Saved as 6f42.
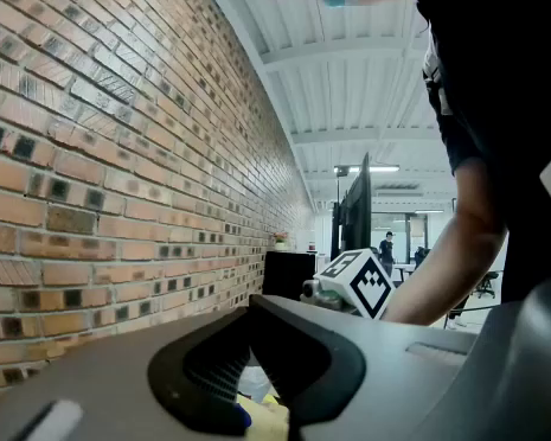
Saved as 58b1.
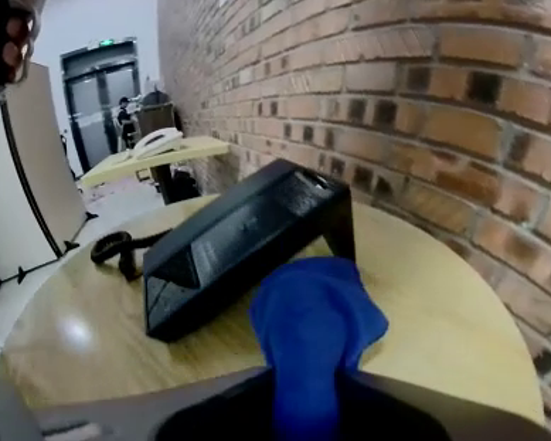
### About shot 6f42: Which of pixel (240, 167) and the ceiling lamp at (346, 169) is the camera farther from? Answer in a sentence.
I'd go with the ceiling lamp at (346, 169).

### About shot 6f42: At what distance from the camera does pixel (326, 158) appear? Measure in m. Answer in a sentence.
Pixel (326, 158) sits about 3.80 metres away.

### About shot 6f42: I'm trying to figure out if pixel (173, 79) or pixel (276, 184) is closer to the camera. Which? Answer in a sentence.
It's pixel (173, 79).

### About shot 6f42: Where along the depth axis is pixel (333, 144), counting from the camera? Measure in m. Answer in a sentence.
I'd say 2.96 metres.

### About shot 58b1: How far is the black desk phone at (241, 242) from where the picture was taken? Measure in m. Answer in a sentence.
I'd estimate 0.16 metres.

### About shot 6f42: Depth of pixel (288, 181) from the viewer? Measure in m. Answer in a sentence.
I'd estimate 2.41 metres.

